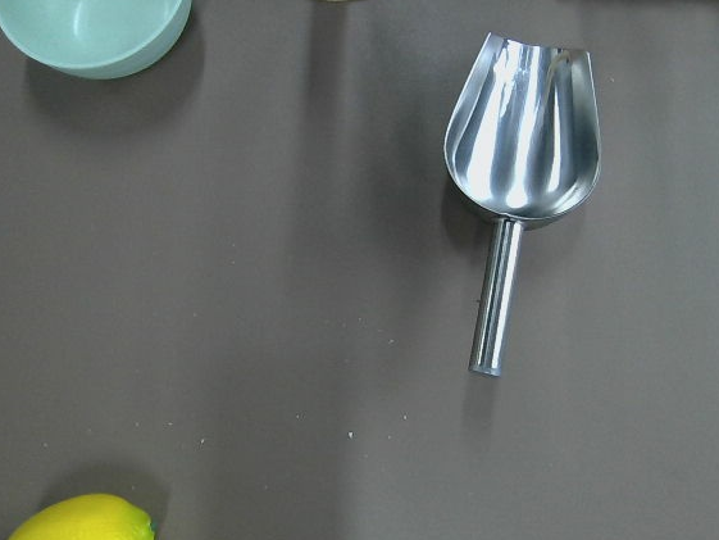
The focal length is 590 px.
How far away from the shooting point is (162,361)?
400mm

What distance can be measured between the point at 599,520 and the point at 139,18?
1.527ft

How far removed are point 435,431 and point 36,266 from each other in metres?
0.296

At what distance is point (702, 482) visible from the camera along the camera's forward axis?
37.0cm

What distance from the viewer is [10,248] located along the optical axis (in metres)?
0.418

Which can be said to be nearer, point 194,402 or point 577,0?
point 194,402

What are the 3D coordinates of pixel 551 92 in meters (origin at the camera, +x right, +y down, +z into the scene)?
(0.129, -0.119, 0.394)

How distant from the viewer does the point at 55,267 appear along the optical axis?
414 millimetres

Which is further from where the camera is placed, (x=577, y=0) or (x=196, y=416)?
(x=577, y=0)

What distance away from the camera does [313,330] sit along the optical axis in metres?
0.397

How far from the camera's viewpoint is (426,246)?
40.2 cm

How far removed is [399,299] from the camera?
397mm

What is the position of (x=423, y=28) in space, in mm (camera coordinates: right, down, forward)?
(47, -175, 426)

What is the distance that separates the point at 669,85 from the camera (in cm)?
40.9

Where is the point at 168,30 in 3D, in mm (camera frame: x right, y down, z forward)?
(-127, -160, 391)

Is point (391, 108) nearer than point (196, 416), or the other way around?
point (196, 416)

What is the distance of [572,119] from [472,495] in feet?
0.816

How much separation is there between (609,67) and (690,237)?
13.1 centimetres

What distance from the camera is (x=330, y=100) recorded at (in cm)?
42.2

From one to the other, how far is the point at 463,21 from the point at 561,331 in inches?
9.08

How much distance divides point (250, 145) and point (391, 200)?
108 mm
